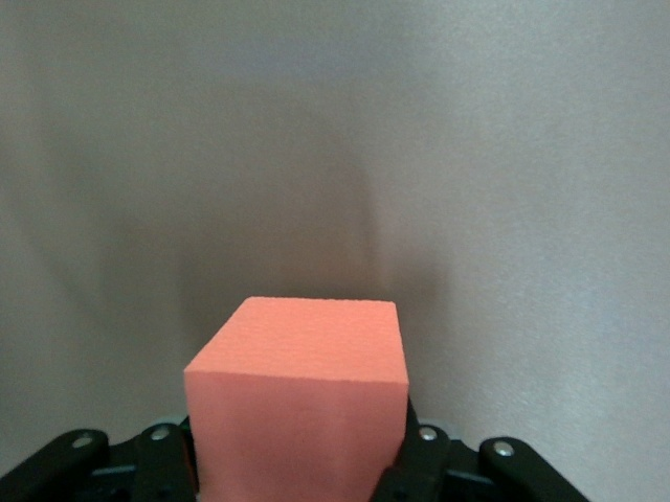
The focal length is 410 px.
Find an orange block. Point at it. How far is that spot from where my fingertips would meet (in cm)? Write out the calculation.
Where the fingertips would meet: at (312, 408), depth: about 16.4 cm
Orange block: at (296, 389), depth: about 10.6 cm
Ahead = object depth - fingertip depth = 10.6 - 16.4 = -5.8 cm
Right of the fingertips: about -0.1 cm
Down from the fingertips: about -2.7 cm
Total distance = sqrt(ahead^2 + right^2 + down^2) = sqrt((-5.8)^2 + (-0.1)^2 + (-2.7)^2) = 6.4 cm
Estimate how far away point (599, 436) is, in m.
0.16
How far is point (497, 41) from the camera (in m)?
0.14
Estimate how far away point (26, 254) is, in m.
0.19
